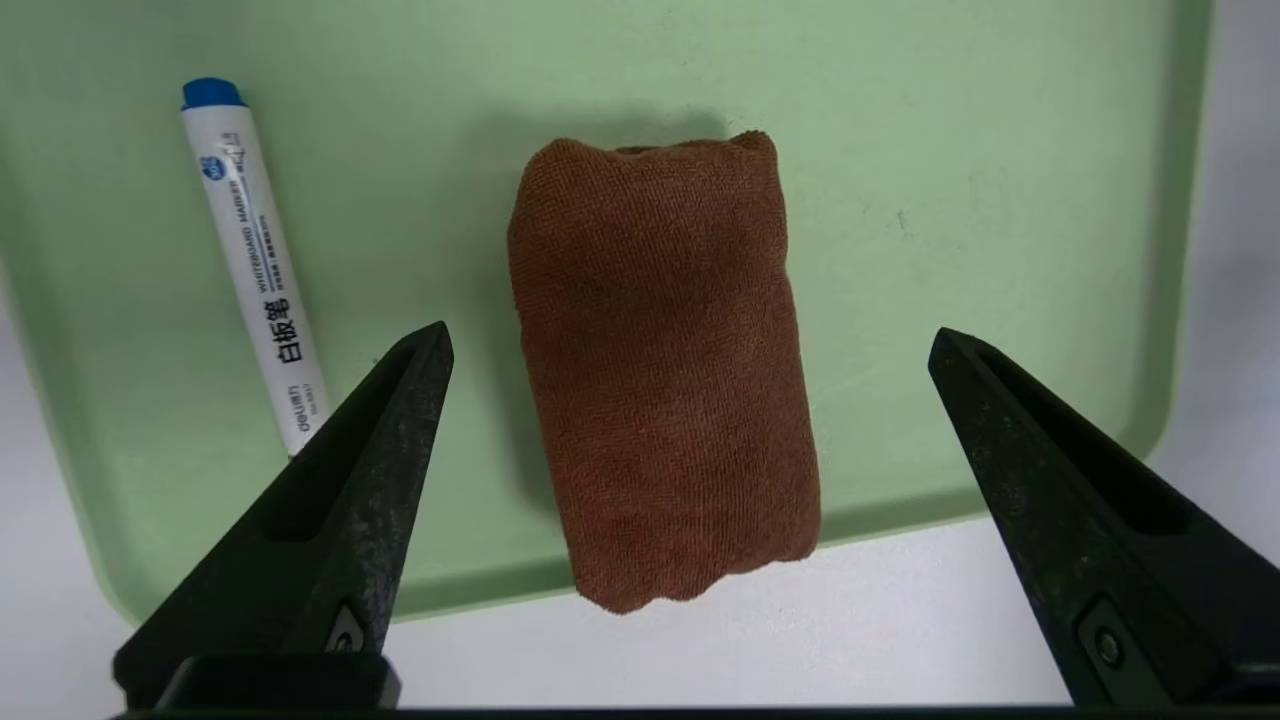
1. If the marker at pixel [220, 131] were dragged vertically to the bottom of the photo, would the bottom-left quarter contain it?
yes
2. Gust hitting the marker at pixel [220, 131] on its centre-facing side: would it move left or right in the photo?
left
